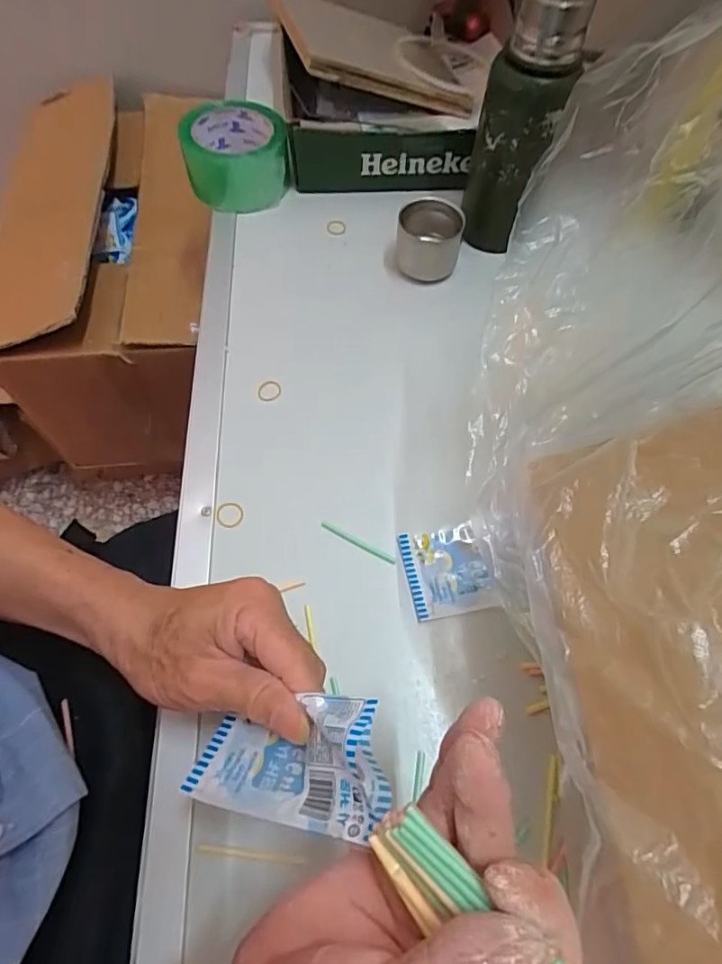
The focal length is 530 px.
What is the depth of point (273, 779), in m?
0.23
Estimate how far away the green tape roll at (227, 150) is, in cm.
53.4
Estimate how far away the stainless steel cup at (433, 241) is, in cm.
49.9
